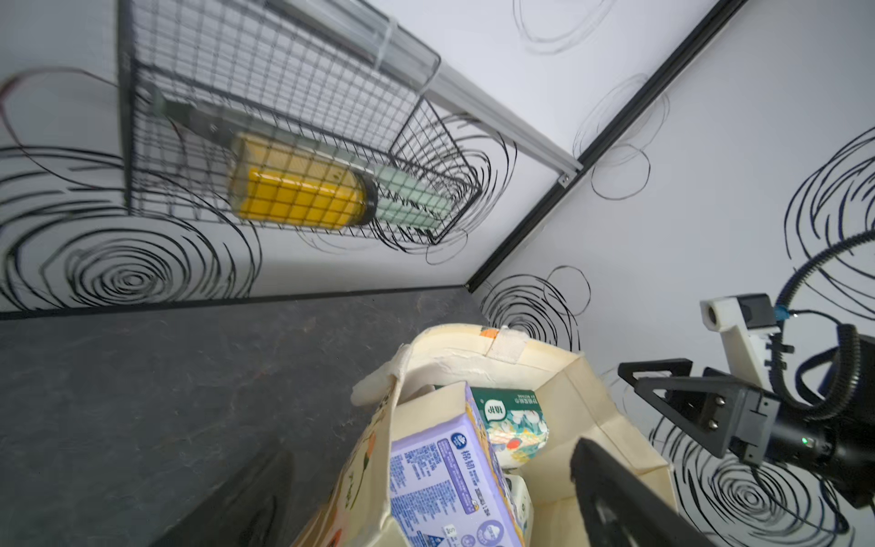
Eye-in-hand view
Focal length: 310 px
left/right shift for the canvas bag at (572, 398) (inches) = right: 6.3
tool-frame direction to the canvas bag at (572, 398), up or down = down
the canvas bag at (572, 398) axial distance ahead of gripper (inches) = 7.7
